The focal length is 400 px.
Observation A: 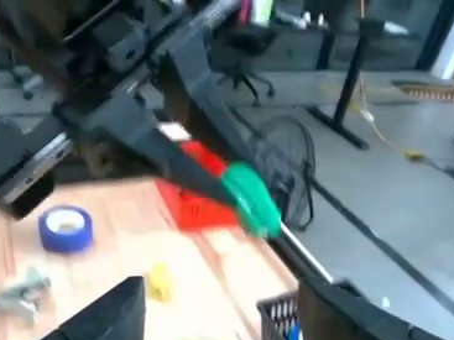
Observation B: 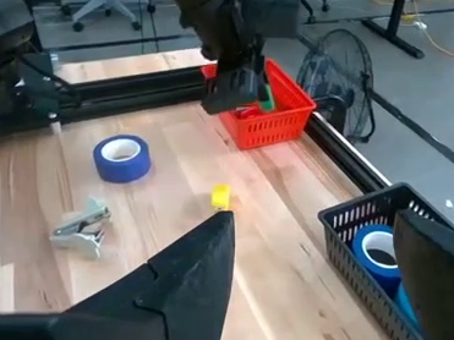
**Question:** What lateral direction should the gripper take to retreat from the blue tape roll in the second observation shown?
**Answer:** right

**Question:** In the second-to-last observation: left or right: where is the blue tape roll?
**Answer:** left

